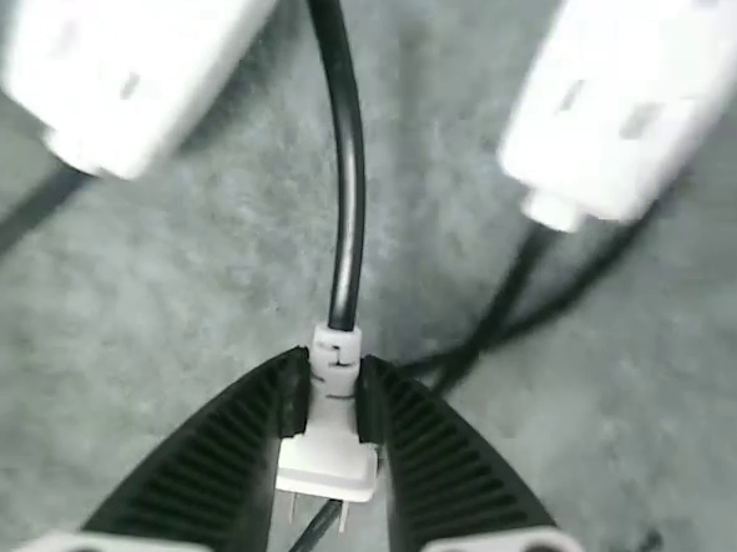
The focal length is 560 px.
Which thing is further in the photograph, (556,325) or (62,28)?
(556,325)

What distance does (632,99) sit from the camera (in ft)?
0.364

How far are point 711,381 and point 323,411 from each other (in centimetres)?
11.6

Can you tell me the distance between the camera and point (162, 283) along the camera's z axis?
146 millimetres

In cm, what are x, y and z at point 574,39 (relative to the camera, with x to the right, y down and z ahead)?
(3.9, -4.5, 10.9)

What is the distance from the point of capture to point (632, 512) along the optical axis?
0.186m

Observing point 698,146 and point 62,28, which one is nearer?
point 62,28

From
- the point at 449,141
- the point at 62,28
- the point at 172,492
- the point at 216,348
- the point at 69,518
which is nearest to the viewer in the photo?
the point at 172,492

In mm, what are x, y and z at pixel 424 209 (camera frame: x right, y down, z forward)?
(14, -16, 141)

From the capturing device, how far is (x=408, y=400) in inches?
4.47

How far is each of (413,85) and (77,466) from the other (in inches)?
5.72

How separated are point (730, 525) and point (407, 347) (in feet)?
0.429

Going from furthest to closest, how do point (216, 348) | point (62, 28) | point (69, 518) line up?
point (69, 518), point (216, 348), point (62, 28)

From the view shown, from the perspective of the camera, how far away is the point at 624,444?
0.174m

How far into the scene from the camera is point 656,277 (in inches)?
5.96

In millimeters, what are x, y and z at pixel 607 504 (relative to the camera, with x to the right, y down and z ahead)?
(76, 73, 184)

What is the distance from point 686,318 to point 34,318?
6.89 inches

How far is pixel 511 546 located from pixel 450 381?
0.083 m

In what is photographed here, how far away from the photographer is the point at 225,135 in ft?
0.430

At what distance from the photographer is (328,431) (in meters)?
0.126

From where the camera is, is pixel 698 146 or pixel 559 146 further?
pixel 698 146

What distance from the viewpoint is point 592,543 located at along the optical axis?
190 millimetres

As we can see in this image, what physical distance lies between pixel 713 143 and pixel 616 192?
0.038 m
